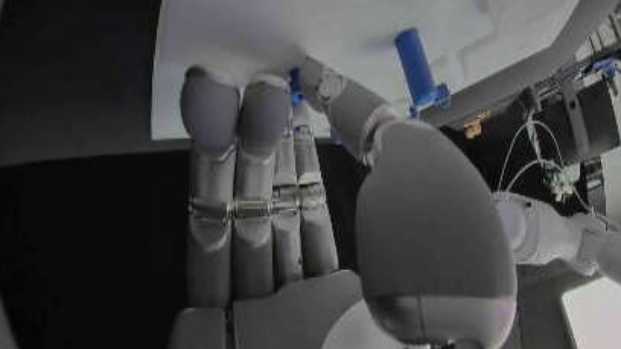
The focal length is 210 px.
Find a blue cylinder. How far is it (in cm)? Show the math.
Position in the image: (419, 80)
Endpoints: (403, 32), (428, 104)
Apparent size = sqrt((428 - 403)^2 + (104 - 32)^2) = 76 px
Real size ≈ 3.9 cm
Depth = focal length * real size / apparent size = 210 * 3.9 / 76 = 10.8 cm
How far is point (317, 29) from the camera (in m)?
0.108
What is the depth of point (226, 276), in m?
0.073
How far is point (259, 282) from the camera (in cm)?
8.2
